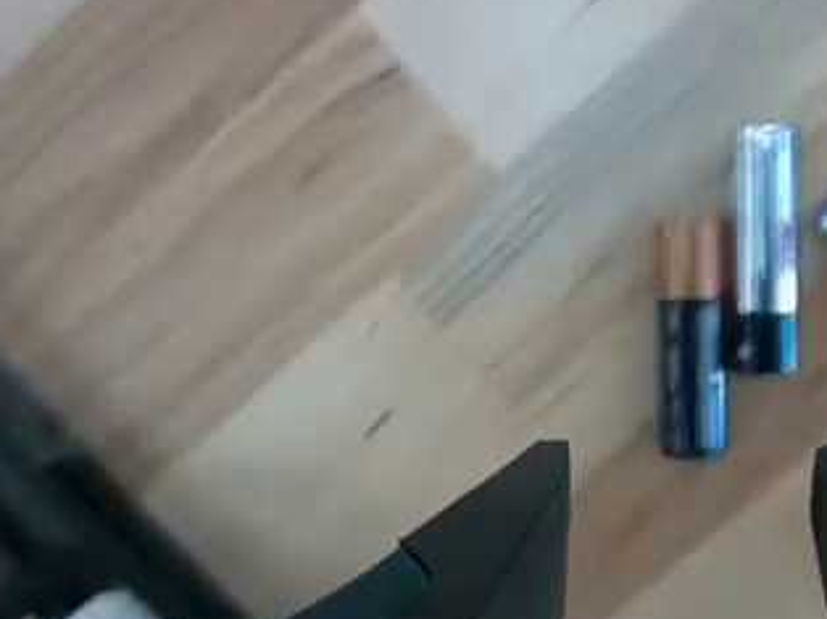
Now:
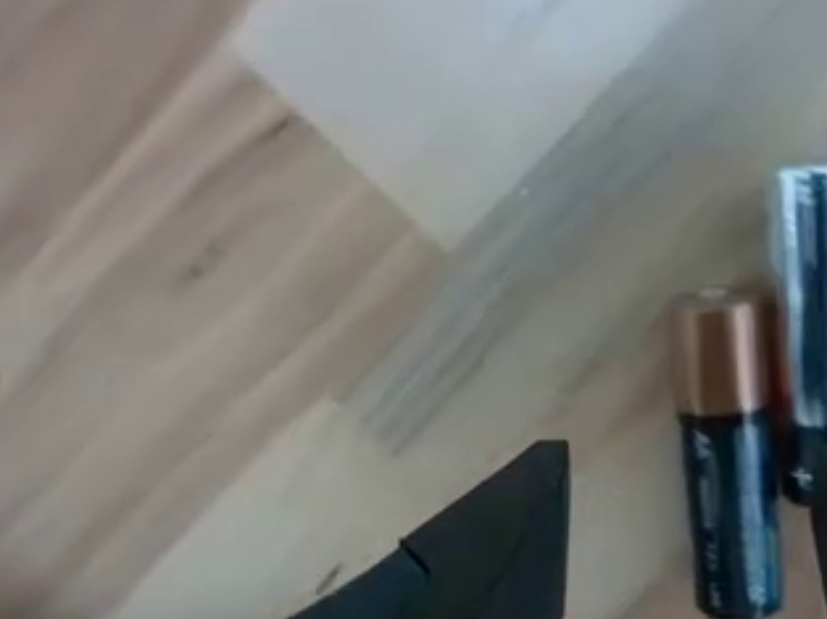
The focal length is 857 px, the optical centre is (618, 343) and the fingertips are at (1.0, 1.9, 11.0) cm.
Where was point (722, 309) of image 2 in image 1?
[694, 223]
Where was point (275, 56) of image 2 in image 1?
[393, 21]
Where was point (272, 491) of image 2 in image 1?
[342, 348]
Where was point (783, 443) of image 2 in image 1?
[732, 324]
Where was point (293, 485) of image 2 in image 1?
[358, 346]
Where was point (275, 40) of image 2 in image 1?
[397, 8]
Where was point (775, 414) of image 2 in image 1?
[728, 302]
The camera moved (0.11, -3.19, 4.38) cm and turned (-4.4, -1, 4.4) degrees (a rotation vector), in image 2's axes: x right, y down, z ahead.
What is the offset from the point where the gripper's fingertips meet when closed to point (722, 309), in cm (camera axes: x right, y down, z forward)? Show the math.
In image 1: (694, 223)
Lens distortion: small
Without the rotation = (694, 223) rotated by (4.4, 1, -4.4) degrees = (698, 149)
Parallax in y = 149 - 309 = -160 px
Pixels from centre = 149 - 343 = -194 px
Depth = (focal length * move down - pixels from centre * move ahead) / parallax = (857 * (-3.19) - (-194) * 4.38) / (-160) = (-2733.83 - (-849.72)) / (-160) = -1884.11 / (-160) = 11.8 cm
Right of the camera = (x - centre x) * depth / focal length = (722 - 618) * 11.8 / 857 = 1.4 cm
Down from the camera = (y - centre y) * depth / focal length = (309 - 343) * 11.8 / 857 = -0.5 cm
From the fingertips = (right, down, depth) - fingertips = (1.4, -0.5, 11.8) - (1.0, 1.9, 11.0) = (0.4, -2.4, 0.8) cm
Between the fingers? no
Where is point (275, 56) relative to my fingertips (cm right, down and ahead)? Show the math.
In image 1: (393, 21)
Lens distortion: small
Without the rotation = (393, 21) rotated by (4.4, 1, -4.4) degrees = (375, -36)
Parallax in x = 375 - 275 = 100 px
Pixels from centre = 375 - 618 = -243 px
Depth = (focal length * move right - pixels from centre * move ahead) / parallax = (857 * 0.11 - (-243) * 4.38) / 100 = (94.27 - (-1064.34)) / 100 = 1158.61 / 100 = 11.6 cm
Right of the camera = (x - centre x) * depth / focal length = (275 - 618) * 11.6 / 857 = -4.6 cm
Down from the camera = (y - centre y) * depth / focal length = (56 - 343) * 11.6 / 857 = -3.9 cm
From the fingertips = (right, down, depth) - fingertips = (-4.6, -3.9, 11.6) - (1.0, 1.9, 11.0) = (-5.6, -5.8, 0.6) cm
Between the fingers? no
